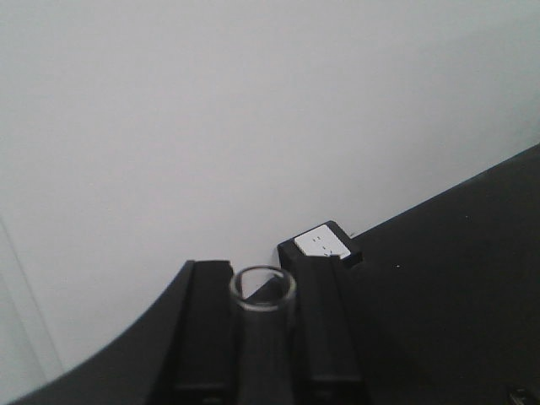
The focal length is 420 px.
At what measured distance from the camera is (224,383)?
0.264 feet

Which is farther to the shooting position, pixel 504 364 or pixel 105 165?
pixel 105 165

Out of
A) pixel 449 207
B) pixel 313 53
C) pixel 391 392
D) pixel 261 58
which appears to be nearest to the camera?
pixel 391 392

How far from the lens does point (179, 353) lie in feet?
0.287

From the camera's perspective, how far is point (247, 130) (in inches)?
30.26

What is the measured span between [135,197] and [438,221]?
0.680 metres

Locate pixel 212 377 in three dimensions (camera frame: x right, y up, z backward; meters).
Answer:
(-0.010, -0.038, -0.082)

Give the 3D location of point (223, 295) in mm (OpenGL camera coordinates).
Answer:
(-10, -29, -110)

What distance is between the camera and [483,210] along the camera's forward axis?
97.6 centimetres

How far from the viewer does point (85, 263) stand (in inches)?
25.84

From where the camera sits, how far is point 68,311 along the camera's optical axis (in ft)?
2.150

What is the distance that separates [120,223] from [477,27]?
98.8cm

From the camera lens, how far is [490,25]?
1097mm

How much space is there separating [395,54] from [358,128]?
0.190 m

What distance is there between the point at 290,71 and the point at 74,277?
0.521m

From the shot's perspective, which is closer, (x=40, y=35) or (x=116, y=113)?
(x=40, y=35)

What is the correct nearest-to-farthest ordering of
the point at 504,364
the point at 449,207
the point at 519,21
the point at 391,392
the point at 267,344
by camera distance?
the point at 391,392, the point at 267,344, the point at 504,364, the point at 449,207, the point at 519,21

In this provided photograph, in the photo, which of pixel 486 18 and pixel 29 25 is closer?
pixel 29 25

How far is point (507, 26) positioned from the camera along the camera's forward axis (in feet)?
3.740

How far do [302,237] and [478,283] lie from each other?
1.066ft

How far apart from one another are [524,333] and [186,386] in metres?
0.678

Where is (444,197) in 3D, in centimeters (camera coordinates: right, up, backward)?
(47.1, -3.1, -108.0)

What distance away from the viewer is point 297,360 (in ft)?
0.293
